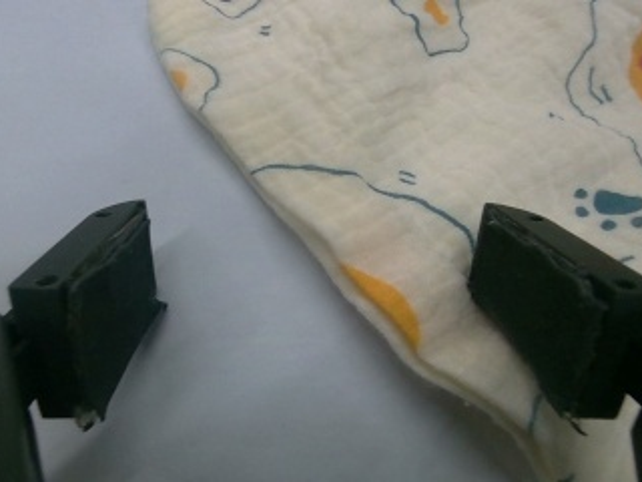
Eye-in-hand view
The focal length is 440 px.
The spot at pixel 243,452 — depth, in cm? 8.8 cm.
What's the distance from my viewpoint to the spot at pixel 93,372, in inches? 2.5 in.
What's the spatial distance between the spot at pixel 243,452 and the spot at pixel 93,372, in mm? 38 mm.
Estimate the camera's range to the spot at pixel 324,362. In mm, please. 95 mm.
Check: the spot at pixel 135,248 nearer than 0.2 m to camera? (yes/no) Yes.
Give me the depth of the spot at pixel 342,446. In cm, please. 9.1 cm.
